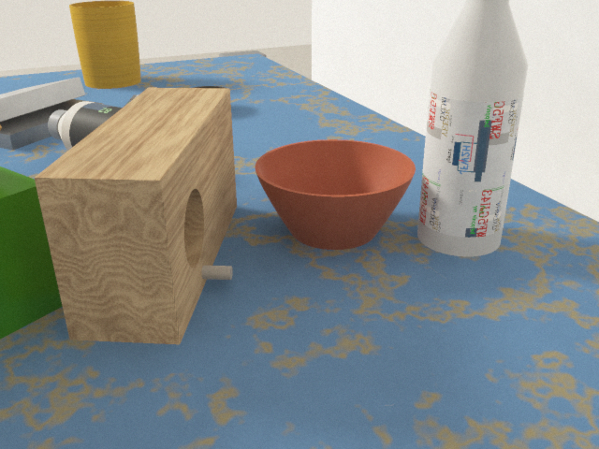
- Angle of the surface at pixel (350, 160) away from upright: 24 degrees
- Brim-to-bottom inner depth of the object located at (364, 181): 49 mm
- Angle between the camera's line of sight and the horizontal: 26 degrees
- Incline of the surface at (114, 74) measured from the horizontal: 87 degrees
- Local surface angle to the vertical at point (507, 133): 0 degrees
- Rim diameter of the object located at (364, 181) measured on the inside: 108 mm
